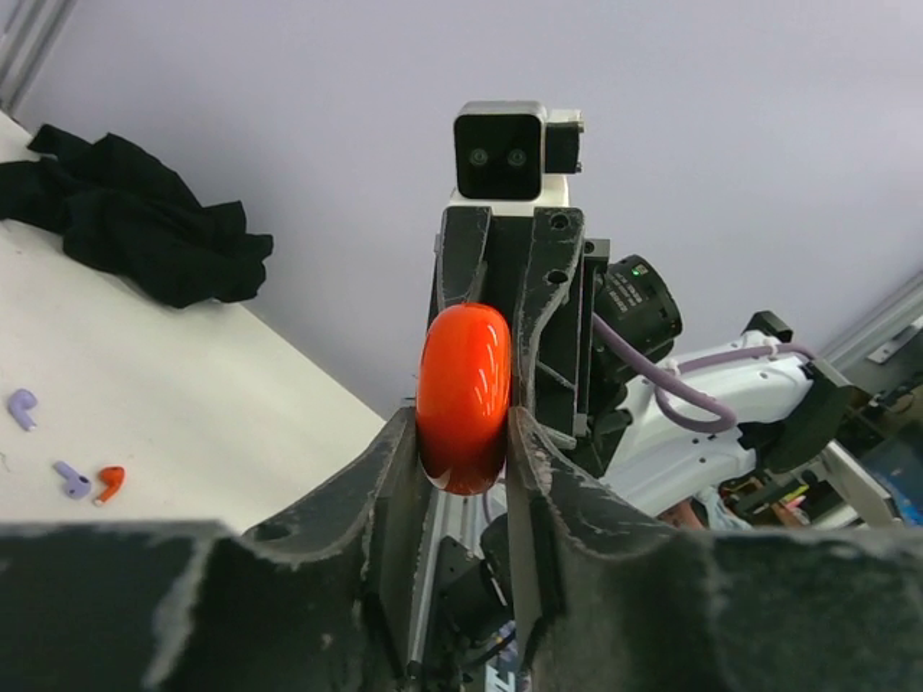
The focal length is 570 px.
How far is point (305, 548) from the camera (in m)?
0.064
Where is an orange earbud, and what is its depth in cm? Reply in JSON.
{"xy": [466, 364], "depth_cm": 12.6}
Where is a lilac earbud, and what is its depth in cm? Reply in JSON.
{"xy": [78, 483], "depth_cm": 38.2}
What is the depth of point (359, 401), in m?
0.751
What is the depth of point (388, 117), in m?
0.687
